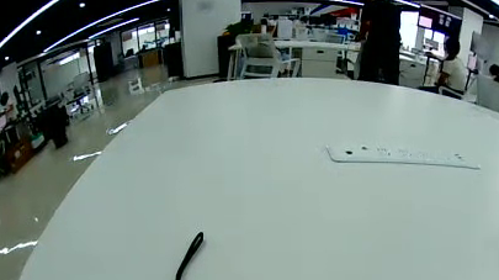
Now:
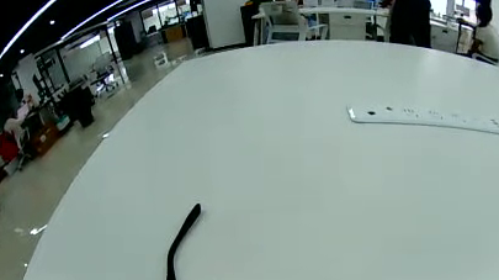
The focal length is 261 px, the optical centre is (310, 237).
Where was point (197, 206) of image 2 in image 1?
[200, 235]
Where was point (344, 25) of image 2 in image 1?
[316, 59]
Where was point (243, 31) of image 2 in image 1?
[218, 61]
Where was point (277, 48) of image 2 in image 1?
[257, 84]
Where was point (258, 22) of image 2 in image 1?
[233, 54]
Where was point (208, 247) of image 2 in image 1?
[213, 271]
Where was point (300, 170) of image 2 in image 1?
[290, 204]
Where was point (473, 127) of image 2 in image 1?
[440, 163]
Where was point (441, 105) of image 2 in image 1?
[410, 143]
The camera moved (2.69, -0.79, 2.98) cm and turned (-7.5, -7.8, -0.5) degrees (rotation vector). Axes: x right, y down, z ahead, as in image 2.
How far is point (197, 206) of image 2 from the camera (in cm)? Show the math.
In image 1: (200, 235)
Lens distortion: too large to triangulate
Depth by eye ≈ 21.6 cm
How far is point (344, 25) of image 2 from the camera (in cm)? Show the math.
In image 1: (316, 59)
Lens distortion: too large to triangulate
Depth by eye ≈ 210.3 cm
